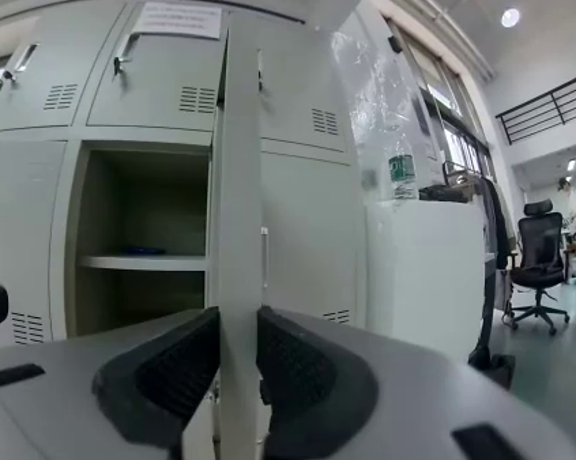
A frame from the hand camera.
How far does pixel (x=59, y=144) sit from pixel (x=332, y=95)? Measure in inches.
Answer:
24.4 inches
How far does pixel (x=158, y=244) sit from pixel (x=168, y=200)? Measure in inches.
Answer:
6.1 inches
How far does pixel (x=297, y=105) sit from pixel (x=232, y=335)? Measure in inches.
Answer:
18.3 inches
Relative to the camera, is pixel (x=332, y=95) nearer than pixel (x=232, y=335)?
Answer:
no
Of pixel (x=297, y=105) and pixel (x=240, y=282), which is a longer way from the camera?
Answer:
pixel (x=297, y=105)
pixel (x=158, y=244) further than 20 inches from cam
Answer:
yes
